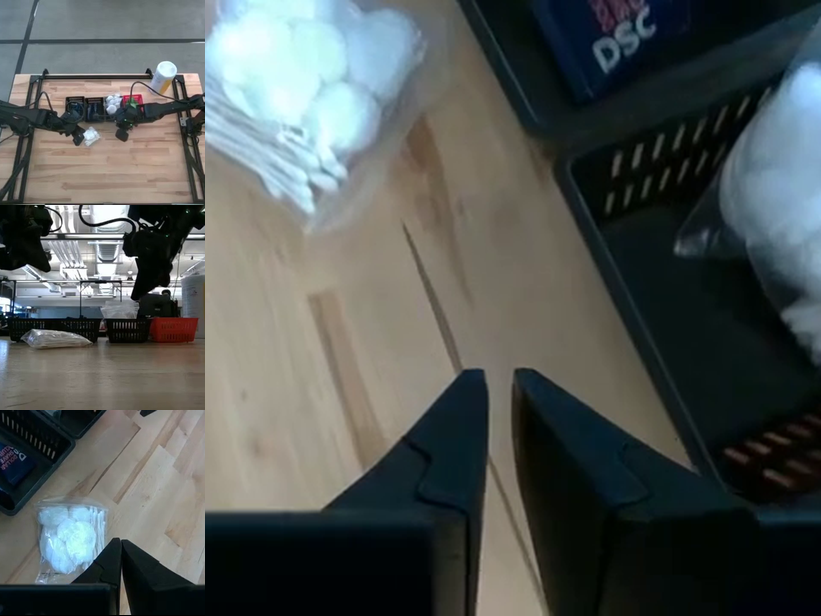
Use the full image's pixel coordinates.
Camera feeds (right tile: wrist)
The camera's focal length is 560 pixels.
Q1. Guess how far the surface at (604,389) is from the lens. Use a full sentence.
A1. Seen from the camera, the surface at (604,389) lies at a depth of 0.202 m.

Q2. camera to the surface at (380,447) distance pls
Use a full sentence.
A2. From where the picture was taken, the surface at (380,447) is about 0.197 m away.

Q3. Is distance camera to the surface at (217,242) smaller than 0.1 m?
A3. no

